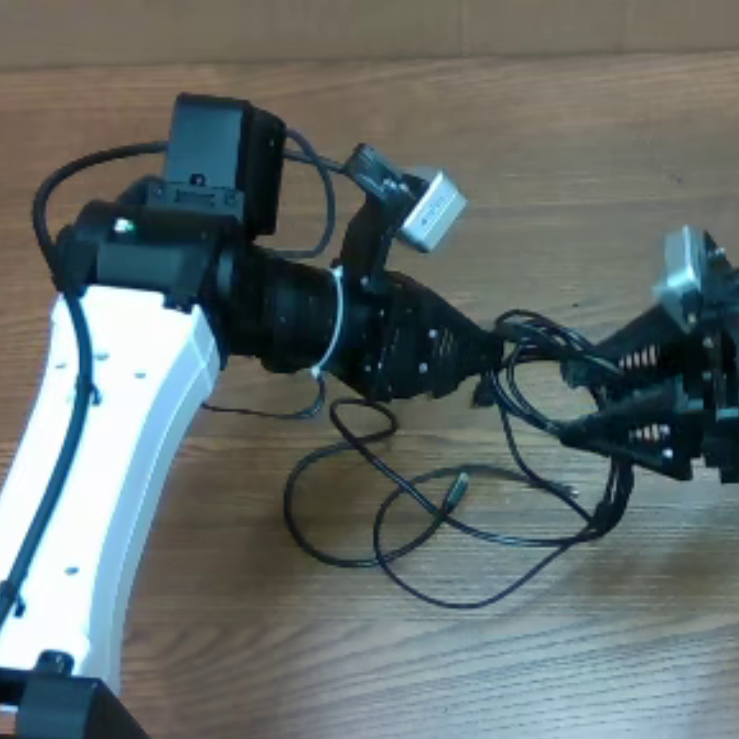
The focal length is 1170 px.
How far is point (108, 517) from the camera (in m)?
0.461
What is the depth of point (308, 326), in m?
0.630
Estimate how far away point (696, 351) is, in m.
0.650
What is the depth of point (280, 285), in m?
0.622
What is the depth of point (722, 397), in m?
0.637
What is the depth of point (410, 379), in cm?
67.5
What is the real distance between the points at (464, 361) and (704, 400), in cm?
14.9
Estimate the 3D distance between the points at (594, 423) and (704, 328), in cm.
8.2
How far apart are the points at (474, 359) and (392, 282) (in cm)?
8.7
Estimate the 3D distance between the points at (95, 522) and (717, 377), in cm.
33.5
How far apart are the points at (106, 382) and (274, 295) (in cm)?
15.1
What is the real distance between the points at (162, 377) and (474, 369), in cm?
24.8
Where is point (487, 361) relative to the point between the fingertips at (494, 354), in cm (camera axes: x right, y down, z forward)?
-0.5, 0.5, -0.8
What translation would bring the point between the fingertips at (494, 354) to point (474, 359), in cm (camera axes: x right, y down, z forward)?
-1.2, 0.4, -1.5
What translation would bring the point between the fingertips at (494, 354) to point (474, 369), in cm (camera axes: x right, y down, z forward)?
-1.2, 1.0, -1.2
